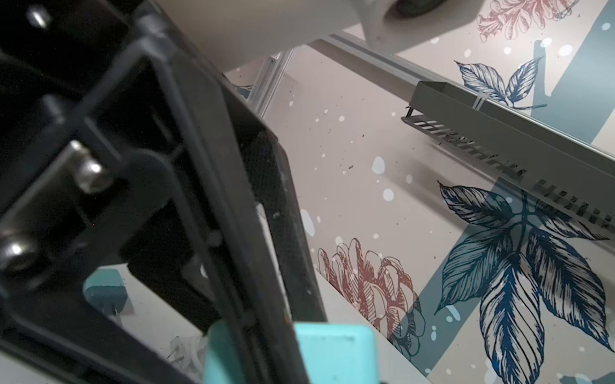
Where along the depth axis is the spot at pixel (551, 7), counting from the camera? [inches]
Roughly 24.5 in.
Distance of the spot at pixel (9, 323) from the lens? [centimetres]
That's 6.4 cm.
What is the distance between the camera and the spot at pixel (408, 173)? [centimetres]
That's 72.8 cm.
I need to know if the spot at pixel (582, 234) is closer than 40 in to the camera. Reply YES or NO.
YES
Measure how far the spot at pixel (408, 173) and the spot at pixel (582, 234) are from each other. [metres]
approx 0.285 m
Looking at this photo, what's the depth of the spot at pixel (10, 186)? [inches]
2.4 in.
